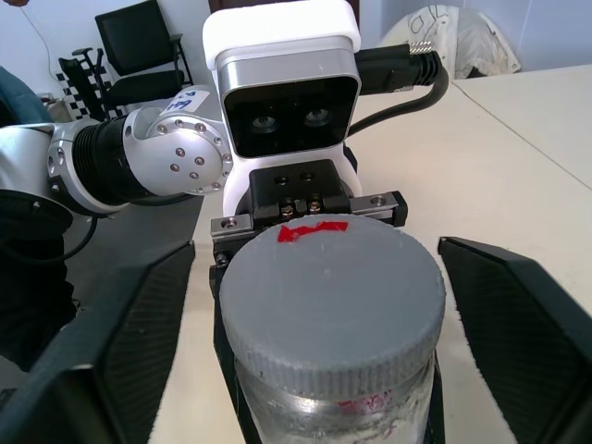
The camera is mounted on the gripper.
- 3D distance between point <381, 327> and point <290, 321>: 0.7 in
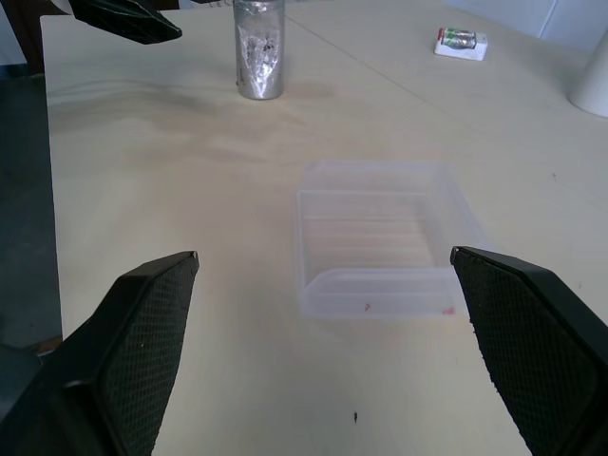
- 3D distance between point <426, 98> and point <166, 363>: 18.3 in
